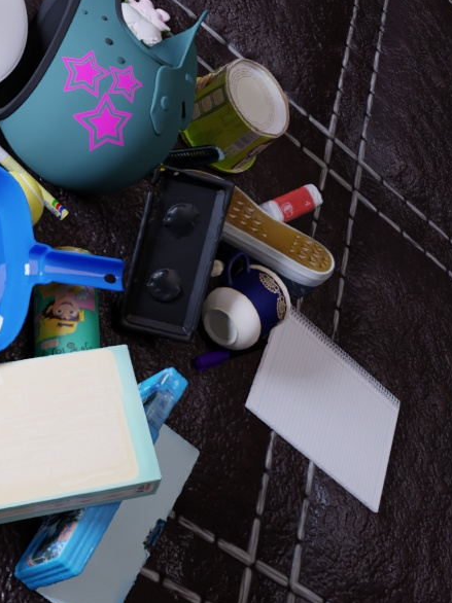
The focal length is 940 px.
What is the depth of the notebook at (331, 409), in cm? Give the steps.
Opposite edges: (291, 309), (377, 511)
Real size across the view ~ 29.0 cm
Apparent size = sqrt((377 - 291)**2 + (511 - 309)**2) = 220 px
Distance from the camera = focal length * real size / apparent size = 940 * 29.0 / 220 = 123.9 cm
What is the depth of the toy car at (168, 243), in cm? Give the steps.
Opposite edges: (195, 170), (152, 335)
Real size across the view ~ 19.5 cm
Apparent size = sqrt((195 - 152)**2 + (335 - 170)**2) = 171 px
Distance from the camera = focal length * real size / apparent size = 940 * 19.5 / 171 = 107.2 cm
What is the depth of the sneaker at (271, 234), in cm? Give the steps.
Opposite edges: (227, 206), (331, 276)
Real size across the view ~ 15.9 cm
Apparent size = sqrt((331 - 227)**2 + (276 - 206)**2) = 125 px
Distance from the camera = focal length * real size / apparent size = 940 * 15.9 / 125 = 119.6 cm
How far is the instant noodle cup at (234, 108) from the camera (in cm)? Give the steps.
Opposite edges: (266, 68), (189, 146)
Real size across the view ~ 14.9 cm
Apparent size = sqrt((266 - 189)**2 + (146 - 68)**2) = 110 px
Distance from the camera = focal length * real size / apparent size = 940 * 14.9 / 110 = 127.3 cm
